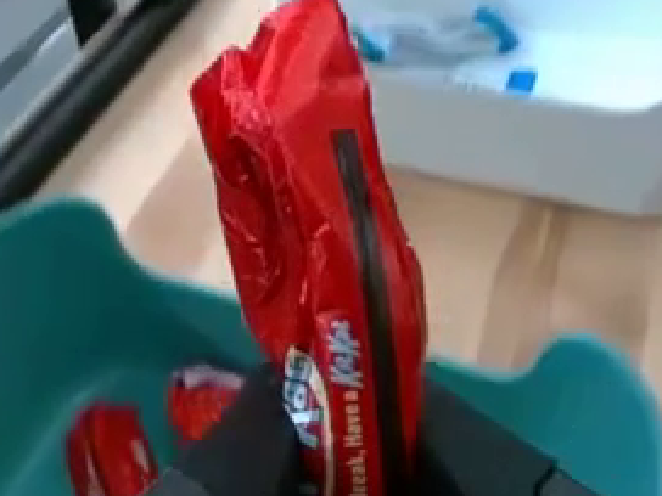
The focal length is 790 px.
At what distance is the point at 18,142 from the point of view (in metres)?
0.363

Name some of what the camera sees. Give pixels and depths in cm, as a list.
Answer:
- red candy bar (322, 280): 8.1 cm

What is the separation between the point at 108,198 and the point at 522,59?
0.219 meters

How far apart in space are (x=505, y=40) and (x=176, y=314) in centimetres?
24.0

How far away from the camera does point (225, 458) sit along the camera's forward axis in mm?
75

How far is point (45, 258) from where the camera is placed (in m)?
0.251

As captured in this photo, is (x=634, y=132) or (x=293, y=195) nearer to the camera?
(x=293, y=195)

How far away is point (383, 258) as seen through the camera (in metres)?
0.082

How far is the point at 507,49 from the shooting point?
41.5 centimetres

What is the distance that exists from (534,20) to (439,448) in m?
0.383

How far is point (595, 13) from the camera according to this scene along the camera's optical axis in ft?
1.345

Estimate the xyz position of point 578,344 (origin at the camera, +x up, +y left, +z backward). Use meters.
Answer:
(-0.025, -0.063, -0.210)

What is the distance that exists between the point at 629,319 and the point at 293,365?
252 millimetres

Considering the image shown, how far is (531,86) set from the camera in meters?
0.382

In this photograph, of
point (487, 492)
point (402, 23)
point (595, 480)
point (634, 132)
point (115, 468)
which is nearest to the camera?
point (487, 492)

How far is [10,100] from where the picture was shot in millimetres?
1831

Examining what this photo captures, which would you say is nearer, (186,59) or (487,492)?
(487,492)

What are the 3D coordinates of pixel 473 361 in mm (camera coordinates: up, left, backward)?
(-42, -52, -298)
